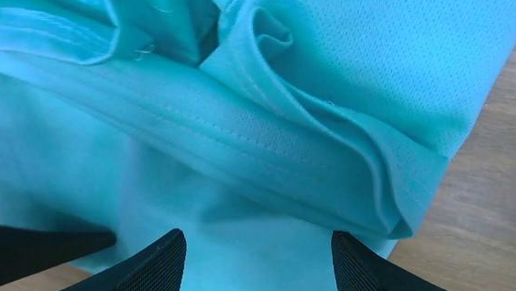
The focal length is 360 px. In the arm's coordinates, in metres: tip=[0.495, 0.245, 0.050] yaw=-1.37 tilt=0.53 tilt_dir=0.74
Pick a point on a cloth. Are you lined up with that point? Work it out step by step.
Cloth: at (261, 108)
Spot straight below the gripper: (268, 216)
Offset right in the picture ≈ 0.000 m
Offset up in the picture ≈ 0.051 m
Picture right, in the arm's axes = (cos(yaw), sin(yaw)) = (cos(-1.37), sin(-1.37)) = (0.199, -0.980)
Picture up, in the arm's axes = (-sin(yaw), cos(yaw)) = (0.980, 0.199)
Move = offset right × picture right + offset up × picture up = 0.000 × (0.199, -0.980) + 0.051 × (0.980, 0.199) = (0.050, 0.010) m
Goal = tip + move = (0.495, 0.245) + (0.050, 0.010) = (0.545, 0.255) m
Length of the move = √(0.050² + 0.010²) = 0.051 m
Lined up (within 0.02 m)? 0.051 ≥ 0.02, so no
